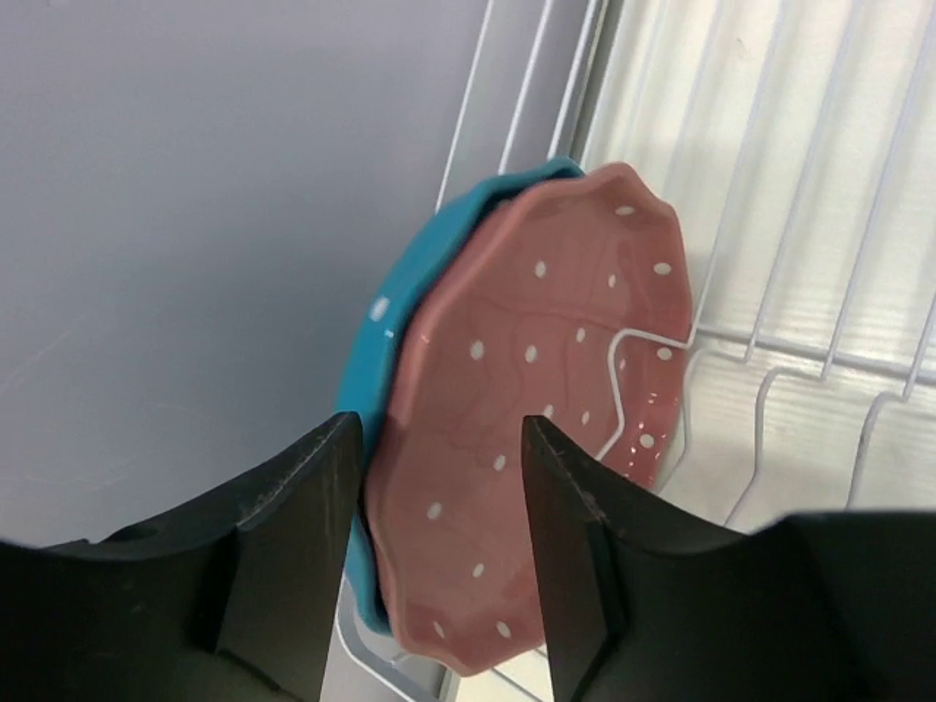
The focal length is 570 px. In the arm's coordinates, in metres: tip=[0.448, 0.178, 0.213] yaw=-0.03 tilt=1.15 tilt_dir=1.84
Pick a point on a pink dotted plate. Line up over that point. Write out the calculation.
Pink dotted plate: pixel (476, 402)
Spot straight below the gripper: (614, 442)
Offset right in the picture ≈ -0.009 m
Offset up in the picture ≈ 0.010 m
Picture right, in the arm's axes = (cos(yaw), sin(yaw)) = (cos(-0.03), sin(-0.03)) = (1.000, -0.030)
Picture up, in the arm's axes = (-sin(yaw), cos(yaw)) = (0.030, 1.000)
Move = offset right × picture right + offset up × picture up = -0.009 × (1.000, -0.030) + 0.010 × (0.030, 1.000) = (-0.009, 0.010) m
Goal = tip + move = (0.448, 0.178) + (-0.009, 0.010) = (0.439, 0.188) m
Distance to move = √((-0.009)² + 0.010²) = 0.013 m
Lined up already (within 0.02 m)? 0.013 < 0.02, so yes
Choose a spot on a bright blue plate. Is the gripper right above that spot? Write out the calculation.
Bright blue plate: pixel (385, 337)
Spot straight below the gripper: (614, 442)
Offset right in the picture ≈ -0.014 m
Offset up in the picture ≈ 0.024 m
Picture right, in the arm's axes = (cos(yaw), sin(yaw)) = (cos(-0.03), sin(-0.03)) = (1.000, -0.030)
Picture up, in the arm's axes = (-sin(yaw), cos(yaw)) = (0.030, 1.000)
Move = offset right × picture right + offset up × picture up = -0.014 × (1.000, -0.030) + 0.024 × (0.030, 1.000) = (-0.013, 0.024) m
Goal = tip + move = (0.448, 0.178) + (-0.013, 0.024) = (0.435, 0.202) m
Distance to move = √((-0.013)² + 0.024²) = 0.027 m
Lined up (within 0.02 m)? 0.027 ≥ 0.02, so no
